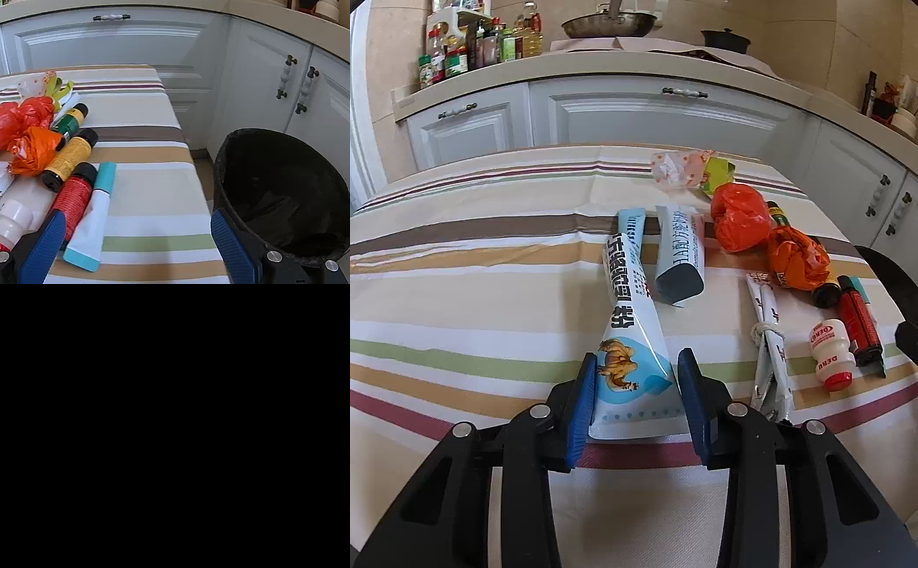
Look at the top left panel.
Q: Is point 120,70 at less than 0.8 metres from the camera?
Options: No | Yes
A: Yes
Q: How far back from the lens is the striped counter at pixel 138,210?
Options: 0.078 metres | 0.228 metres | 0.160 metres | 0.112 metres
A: 0.160 metres
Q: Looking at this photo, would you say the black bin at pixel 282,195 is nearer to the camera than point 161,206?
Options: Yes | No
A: No
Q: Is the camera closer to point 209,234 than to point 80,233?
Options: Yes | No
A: No
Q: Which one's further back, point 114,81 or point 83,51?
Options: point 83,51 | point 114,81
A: point 83,51
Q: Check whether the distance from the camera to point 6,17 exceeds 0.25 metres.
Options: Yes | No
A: Yes
